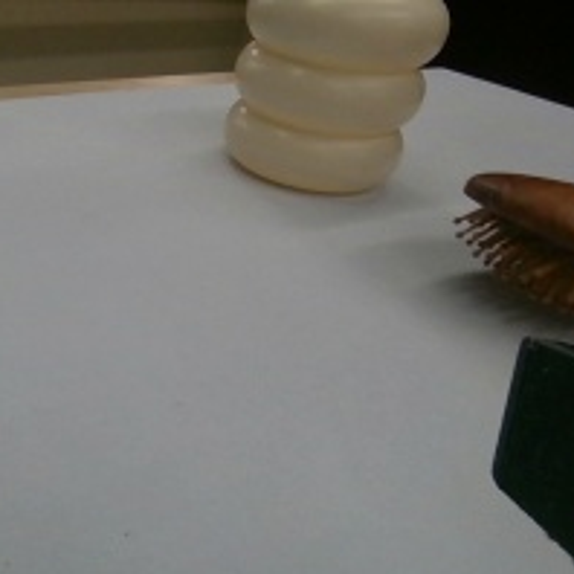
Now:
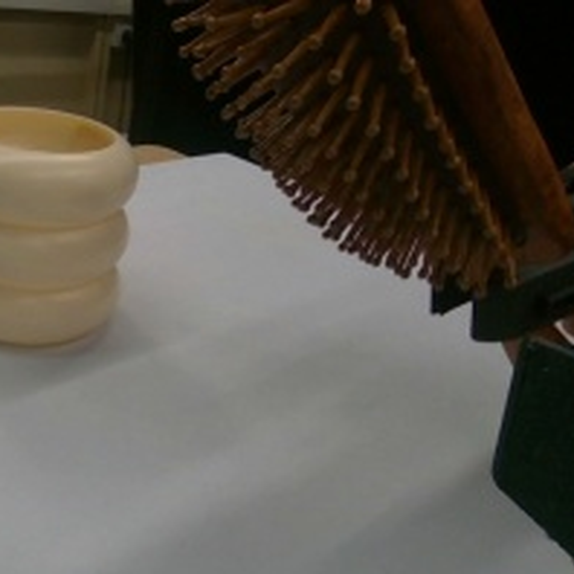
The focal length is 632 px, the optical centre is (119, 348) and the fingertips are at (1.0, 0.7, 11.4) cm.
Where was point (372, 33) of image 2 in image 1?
out of view
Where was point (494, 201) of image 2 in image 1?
out of view
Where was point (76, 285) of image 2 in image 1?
[373, 134]
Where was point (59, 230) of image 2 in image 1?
[367, 74]
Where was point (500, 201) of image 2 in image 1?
out of view
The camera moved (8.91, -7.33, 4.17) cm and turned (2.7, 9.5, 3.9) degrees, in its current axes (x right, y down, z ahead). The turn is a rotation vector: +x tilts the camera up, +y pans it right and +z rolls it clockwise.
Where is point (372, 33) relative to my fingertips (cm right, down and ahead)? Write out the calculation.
Same point in image 1: out of view, so can't triangulate
Depth by eye ≈ 14.2 cm
Right of the camera ≈ 5.8 cm
Down from the camera ≈ -7.2 cm
From the fingertips = (right, down, depth) - fingertips = (5.8, -7.2, 14.2) - (1.0, 0.7, 11.4) = (4.8, -7.9, 2.8) cm
If I closed now, would that point be between the fingertips? no
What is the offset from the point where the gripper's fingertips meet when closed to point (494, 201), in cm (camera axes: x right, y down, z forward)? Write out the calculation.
Same point in image 1: out of view, so can't triangulate
Depth by eye ≈ 16.9 cm
Right of the camera = (x - centre x) × depth / focal length = (494 - 119) × 16.9 / 632 = 10.0 cm
Down from the camera = (y - centre y) × depth / focal length = (201 - 348) × 16.9 / 632 = -3.9 cm
From the fingertips = (right, down, depth) - fingertips = (10.0, -3.9, 16.9) - (1.0, 0.7, 11.4) = (9.0, -4.6, 5.5) cm
If I closed now, would that point be between the fingertips? no
